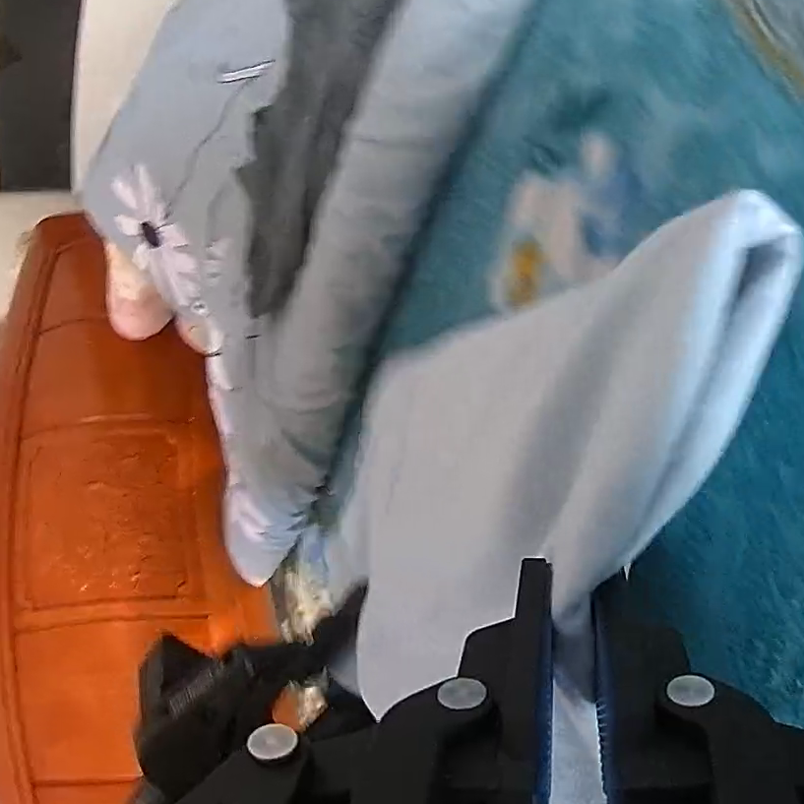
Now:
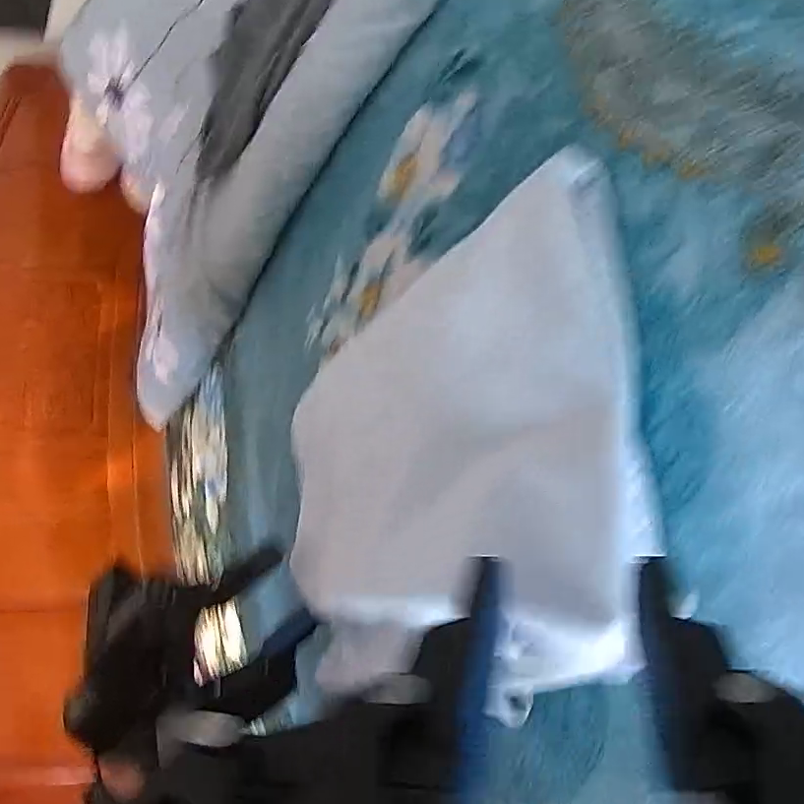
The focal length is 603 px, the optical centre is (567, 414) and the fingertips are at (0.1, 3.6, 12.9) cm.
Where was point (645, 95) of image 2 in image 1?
out of view
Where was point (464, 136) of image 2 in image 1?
[614, 199]
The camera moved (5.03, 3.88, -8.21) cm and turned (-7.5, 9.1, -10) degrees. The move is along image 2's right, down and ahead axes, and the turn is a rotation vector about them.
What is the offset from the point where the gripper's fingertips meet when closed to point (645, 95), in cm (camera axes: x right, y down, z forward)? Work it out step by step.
Match in image 1: out of view, so can't triangulate
Depth by eye ≈ 18.5 cm
Right of the camera ≈ 2.7 cm
Down from the camera ≈ -10.9 cm
Offset = (right, down, depth) - fingertips = (2.7, -10.9, 18.5) - (0.1, 3.6, 12.9) = (2.6, -14.5, 5.6) cm
Is that point where the fingertips would close? no
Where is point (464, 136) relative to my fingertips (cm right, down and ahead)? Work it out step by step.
Match in image 1: (614, 199)
Lens distortion: too large to triangulate
Depth by eye ≈ 26.4 cm
Right of the camera ≈ -4.9 cm
Down from the camera ≈ -13.3 cm
Offset = (right, down, depth) - fingertips = (-4.9, -13.3, 26.4) - (0.1, 3.6, 12.9) = (-5.0, -16.9, 13.5) cm
Is that point where the fingertips would close? no
